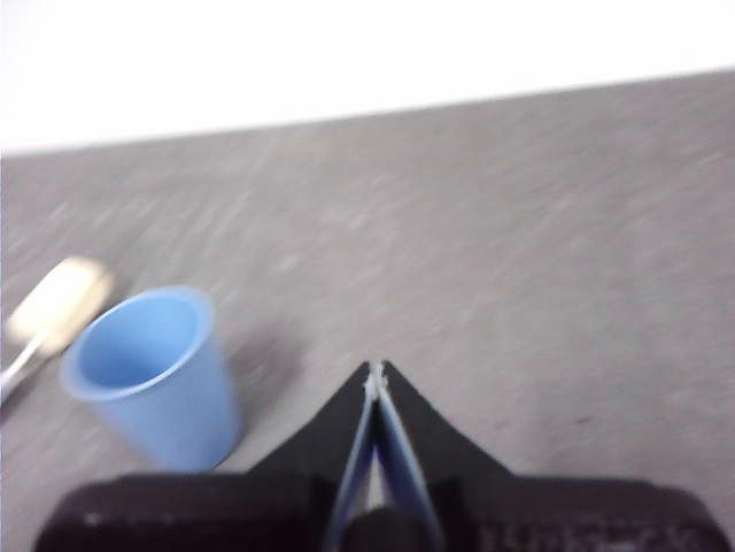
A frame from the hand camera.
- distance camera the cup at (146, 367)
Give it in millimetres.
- 355 millimetres
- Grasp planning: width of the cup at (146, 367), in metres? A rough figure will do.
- 0.08 metres
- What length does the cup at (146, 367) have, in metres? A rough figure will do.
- 0.12 metres
